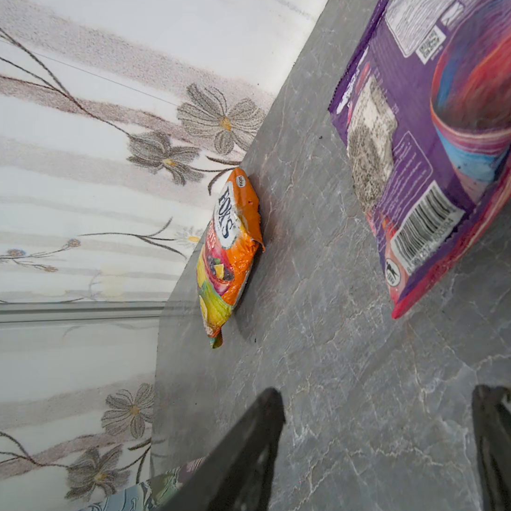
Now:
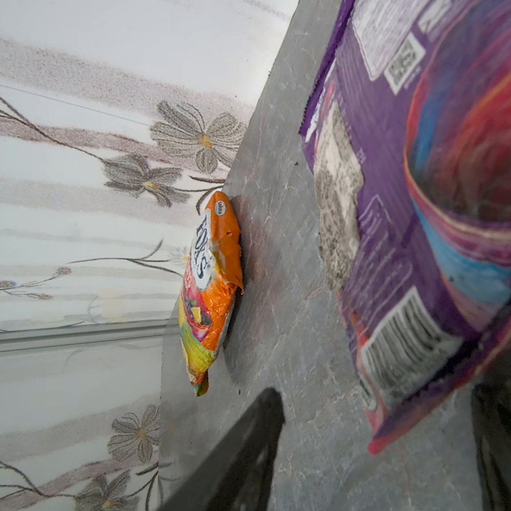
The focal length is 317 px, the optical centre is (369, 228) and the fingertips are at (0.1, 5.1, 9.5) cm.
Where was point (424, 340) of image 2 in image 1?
[439, 212]
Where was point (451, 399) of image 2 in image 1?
[450, 282]
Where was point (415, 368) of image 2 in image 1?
[432, 236]
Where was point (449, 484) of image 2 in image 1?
[447, 346]
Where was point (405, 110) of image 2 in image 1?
[431, 73]
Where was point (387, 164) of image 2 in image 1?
[417, 109]
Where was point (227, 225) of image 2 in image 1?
[248, 195]
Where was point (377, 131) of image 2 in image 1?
[410, 89]
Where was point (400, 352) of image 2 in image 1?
[422, 226]
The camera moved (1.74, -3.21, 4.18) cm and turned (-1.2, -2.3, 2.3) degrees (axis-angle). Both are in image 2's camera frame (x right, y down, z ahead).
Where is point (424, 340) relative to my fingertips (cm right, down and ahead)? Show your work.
Same point in image 1: (439, 212)
Lens distortion: small
With the camera's turn undone = (439, 212) rotated by (1.2, 2.3, -2.3) degrees = (452, 202)
Parallax in y = 202 - 340 = -138 px
Pixels from centre = 202 - 228 = -26 px
Depth = (focal length * move down - pixels from centre * move ahead) / parallax = (317 * (-3.21) - (-26) * 4.18) / (-138) = (-1017.57 - (-108.68)) / (-138) = -908.89 / (-138) = 6.6 cm
Right of the camera = (x - centre x) * depth / focal length = (424 - 369) * 6.6 / 317 = 1.1 cm
Down from the camera = (y - centre y) * depth / focal length = (340 - 228) * 6.6 / 317 = 2.3 cm
From the fingertips = (right, down, depth) - fingertips = (1.1, 2.3, 6.6) - (0.1, 5.1, 9.5) = (1.0, -2.8, -2.9) cm
If I closed now, would that point be between the fingertips? no
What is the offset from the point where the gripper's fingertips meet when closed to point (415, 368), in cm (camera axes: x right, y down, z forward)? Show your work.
Same point in image 1: (432, 236)
Lens distortion: small
With the camera's turn undone = (432, 236) rotated by (1.2, 2.3, -2.3) degrees = (445, 227)
Parallax in y = 227 - 368 = -141 px
Pixels from centre = 227 - 228 = -1 px
Depth = (focal length * move down - pixels from centre * move ahead) / parallax = (317 * (-3.21) - (-1) * 4.18) / (-141) = (-1017.57 - (-4.18)) / (-141) = -1013.39 / (-141) = 7.2 cm
Right of the camera ≈ 1.1 cm
Down from the camera ≈ 3.0 cm
From the fingertips = (right, down, depth) - fingertips = (1.1, 3.0, 7.2) - (0.1, 5.1, 9.5) = (1.0, -2.1, -2.3) cm
If I closed now, would that point be between the fingertips? no
